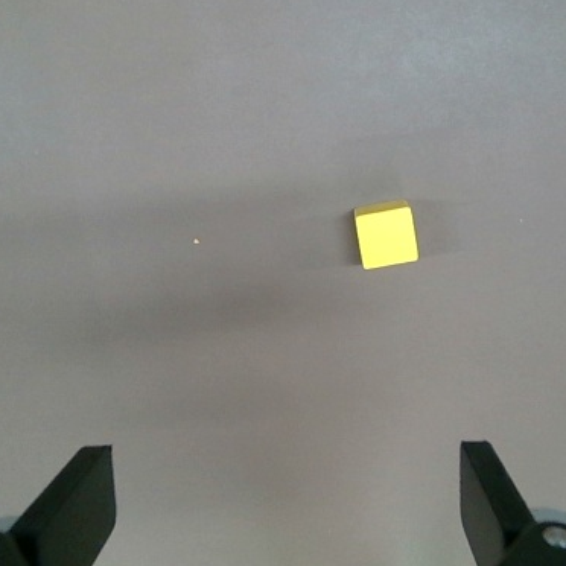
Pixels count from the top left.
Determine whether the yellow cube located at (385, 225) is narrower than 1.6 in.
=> no
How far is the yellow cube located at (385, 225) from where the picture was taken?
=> 538 mm
